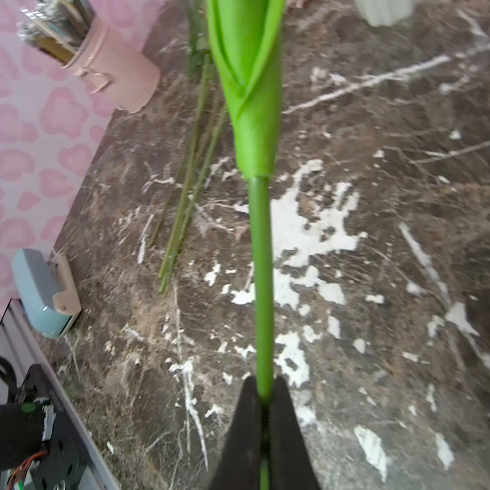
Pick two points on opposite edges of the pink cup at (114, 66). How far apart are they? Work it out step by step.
Real size ≈ 9.3 cm
Opposite edges: (92, 93), (131, 46)
Size in pixels = sqrt((131 - 92)^2 + (93 - 46)^2) = 61 px
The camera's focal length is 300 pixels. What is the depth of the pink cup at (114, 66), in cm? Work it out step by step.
Depth = focal length * real size / size in pixels = 300 * 9.3 / 61 = 45.7 cm
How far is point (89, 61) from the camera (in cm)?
44.3
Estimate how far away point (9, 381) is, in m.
0.431
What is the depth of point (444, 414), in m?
0.166
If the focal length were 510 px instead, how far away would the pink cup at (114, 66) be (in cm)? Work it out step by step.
Depth = focal length * real size / size in pixels = 510 * 9.3 / 61 = 77.8 cm
